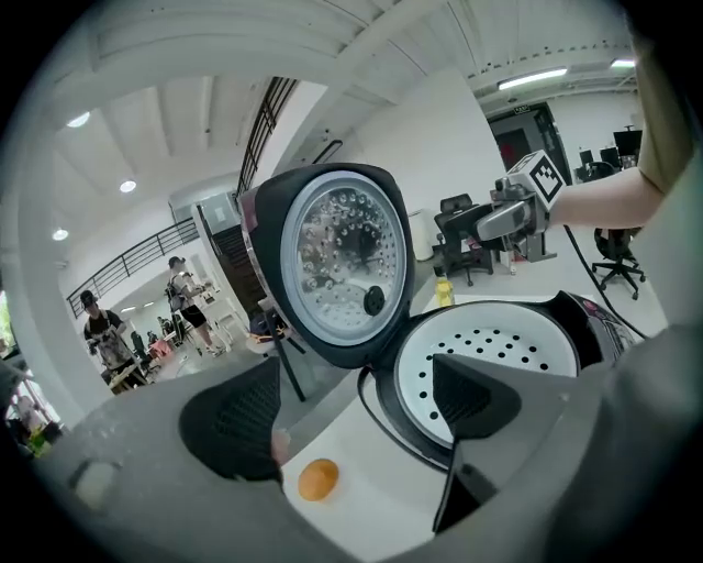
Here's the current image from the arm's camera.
How much extra distance from the camera does the surface at (x=266, y=331) have compared with the surface at (x=321, y=276)?
A: 41 cm B: 80 cm C: 21 cm
B
Given the surface at (x=309, y=131) and the surface at (x=221, y=157), return the one farther from the camera.
A: the surface at (x=309, y=131) B: the surface at (x=221, y=157)
B
What's farther from the viewpoint: the surface at (x=445, y=295) or the surface at (x=327, y=268)?
A: the surface at (x=327, y=268) B: the surface at (x=445, y=295)
B
Quick one: depth of the surface at (x=232, y=288)?
A: 200 cm B: 688 cm C: 455 cm D: 301 cm
A
Estimate the real-world distance between the surface at (x=309, y=131) and the surface at (x=327, y=268).
A: 134 cm B: 262 cm C: 510 cm
B
How distant is the surface at (x=221, y=157) from the surface at (x=445, y=295)?
A: 757 cm B: 381 cm C: 192 cm
A
